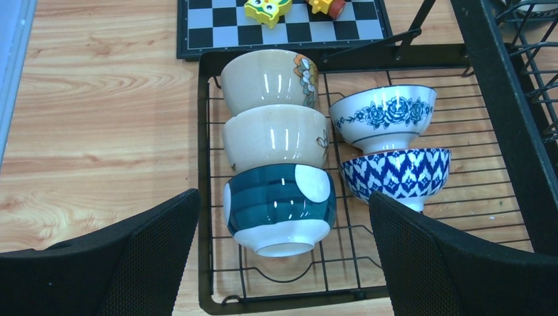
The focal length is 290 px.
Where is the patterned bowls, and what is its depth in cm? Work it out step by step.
Location: (395, 174)
Endpoints: (344, 180), (447, 180)
Apparent size = 447 - 344 = 103 px
True size ≈ 9.8 cm
Depth = focal length · true size / apparent size = 290 · 9.8 / 103 = 27.6 cm
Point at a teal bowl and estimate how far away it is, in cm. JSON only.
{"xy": [279, 208], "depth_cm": 23.7}
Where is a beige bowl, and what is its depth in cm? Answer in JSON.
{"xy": [276, 138], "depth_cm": 26.0}
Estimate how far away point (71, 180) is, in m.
0.358
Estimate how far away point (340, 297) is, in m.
0.287
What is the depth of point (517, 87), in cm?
13.0
